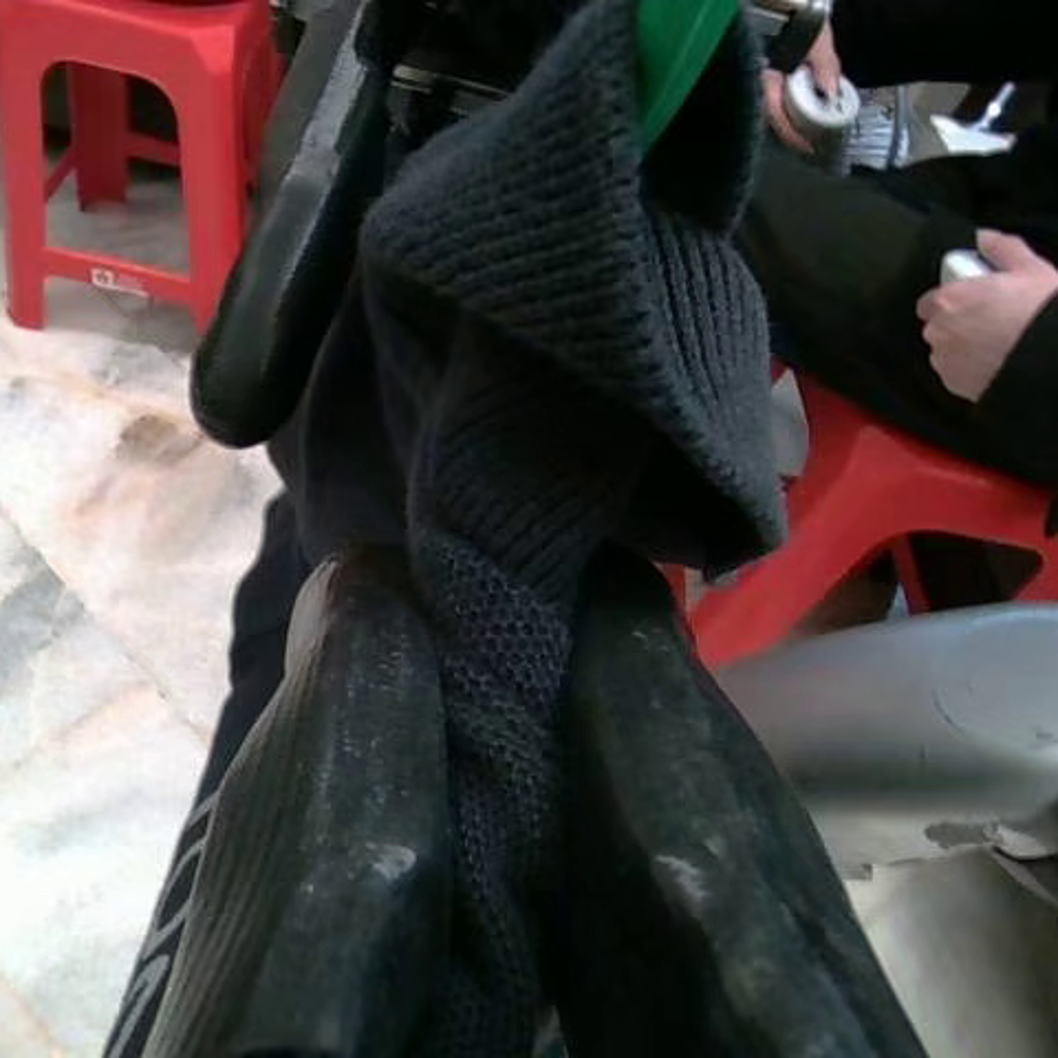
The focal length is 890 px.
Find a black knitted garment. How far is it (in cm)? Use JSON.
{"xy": [565, 309], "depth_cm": 6.2}
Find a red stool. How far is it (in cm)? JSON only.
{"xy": [208, 54], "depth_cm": 101.7}
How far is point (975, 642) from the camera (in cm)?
32.4
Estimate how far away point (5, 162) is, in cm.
109.3
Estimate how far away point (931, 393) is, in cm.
65.4
